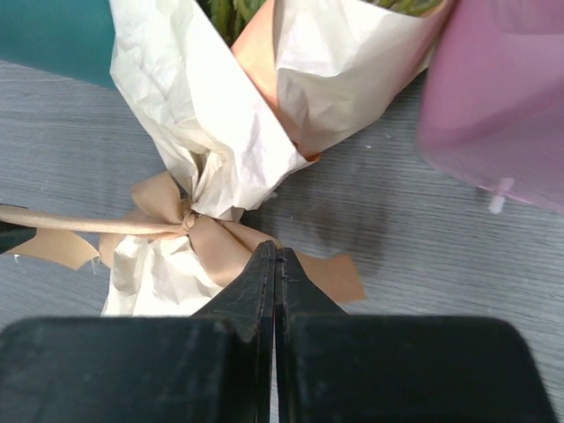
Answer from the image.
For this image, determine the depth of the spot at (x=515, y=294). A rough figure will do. About 19 centimeters.
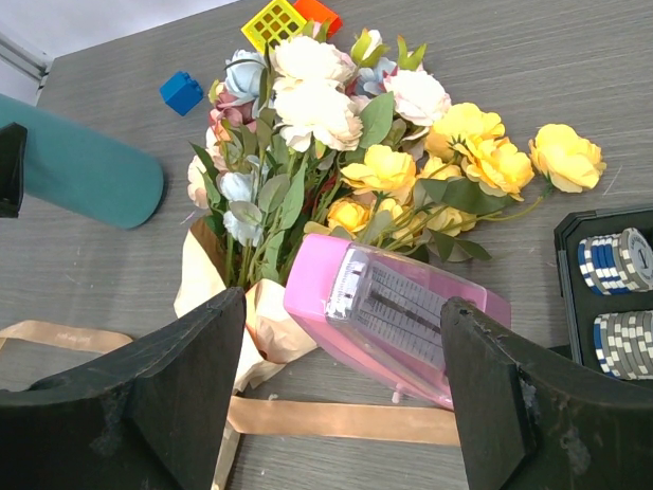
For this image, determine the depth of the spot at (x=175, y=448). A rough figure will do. About 9 centimeters.
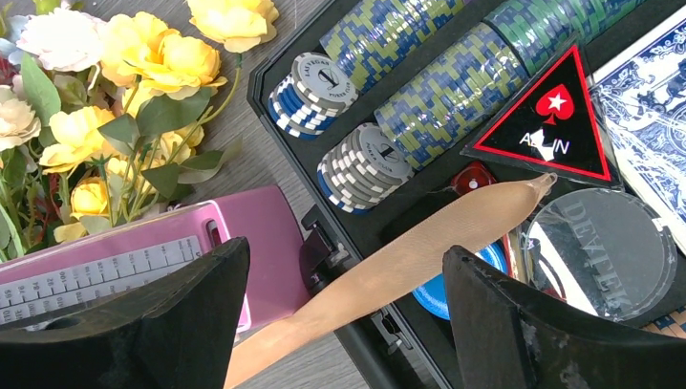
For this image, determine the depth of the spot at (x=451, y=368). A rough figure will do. About 21 centimeters.
